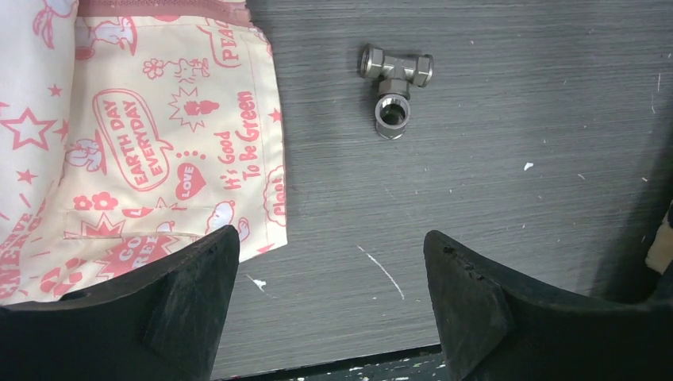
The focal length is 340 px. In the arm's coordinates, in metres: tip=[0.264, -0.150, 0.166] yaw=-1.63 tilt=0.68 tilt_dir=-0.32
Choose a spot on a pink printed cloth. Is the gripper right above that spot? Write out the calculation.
Pink printed cloth: pixel (141, 131)
Spot straight below the gripper: (297, 175)
Gap right in the picture ≈ -0.118 m
Gap up in the picture ≈ 0.039 m
Picture right, in the arm's axes = (cos(yaw), sin(yaw)) = (cos(-1.63), sin(-1.63)) = (-0.059, -0.998)
Picture up, in the arm's axes = (-sin(yaw), cos(yaw)) = (0.998, -0.059)
Move = gap right × picture right + gap up × picture up = -0.118 × (-0.059, -0.998) + 0.039 × (0.998, -0.059) = (0.046, 0.115) m
Target = tip + move = (0.264, -0.150) + (0.046, 0.115) = (0.310, -0.035) m
Length of the move = √(0.046² + 0.115²) = 0.124 m
Lined up (within 0.02 m)? 0.124 ≥ 0.02, so no
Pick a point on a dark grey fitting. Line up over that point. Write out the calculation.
Dark grey fitting: pixel (402, 71)
Spot straight below the gripper: (297, 175)
Gap right in the picture ≈ 0.079 m
Gap up in the picture ≈ 0.084 m
Picture right, in the arm's axes = (cos(yaw), sin(yaw)) = (cos(-1.63), sin(-1.63)) = (-0.059, -0.998)
Picture up, in the arm's axes = (-sin(yaw), cos(yaw)) = (0.998, -0.059)
Move = gap right × picture right + gap up × picture up = 0.079 × (-0.059, -0.998) + 0.084 × (0.998, -0.059) = (0.079, -0.084) m
Target = tip + move = (0.264, -0.150) + (0.079, -0.084) = (0.343, -0.234) m
Length of the move = √(0.079² + (-0.084)²) = 0.115 m
Lined up before the move (within 0.02 m)? 0.115 ≥ 0.02, so no
